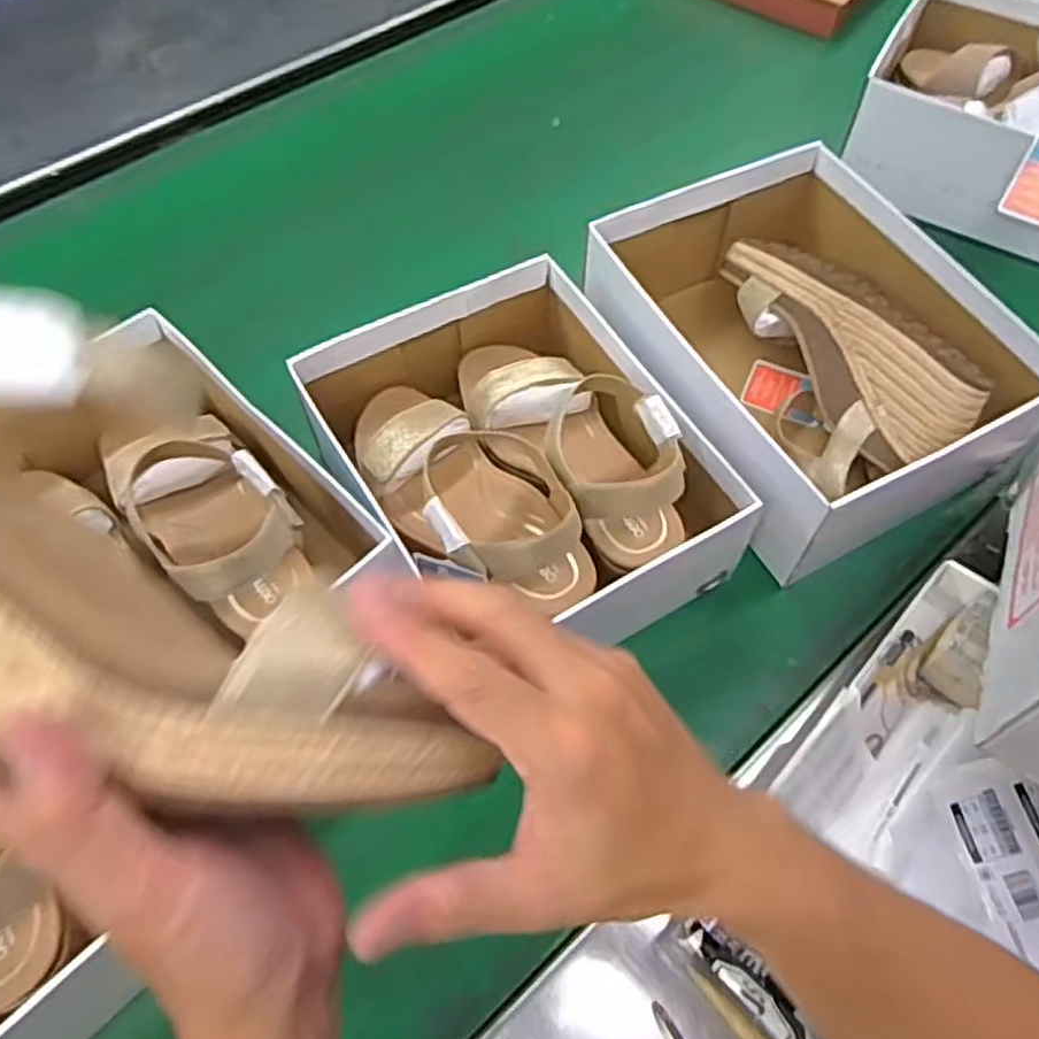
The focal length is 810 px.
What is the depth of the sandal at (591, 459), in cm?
56.3
